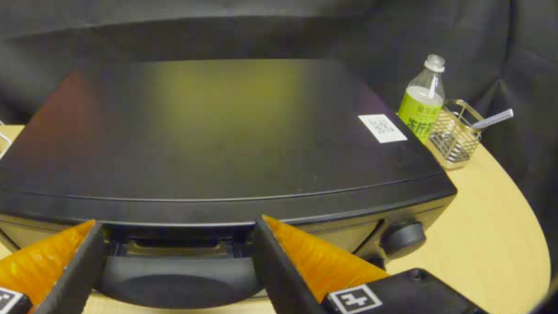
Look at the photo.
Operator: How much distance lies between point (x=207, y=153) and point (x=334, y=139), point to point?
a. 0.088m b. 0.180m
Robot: a
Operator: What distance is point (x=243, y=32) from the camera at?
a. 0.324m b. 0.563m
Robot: b
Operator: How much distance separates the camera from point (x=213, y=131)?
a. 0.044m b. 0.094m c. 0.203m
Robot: c
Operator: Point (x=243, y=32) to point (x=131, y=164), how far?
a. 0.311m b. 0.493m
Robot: b
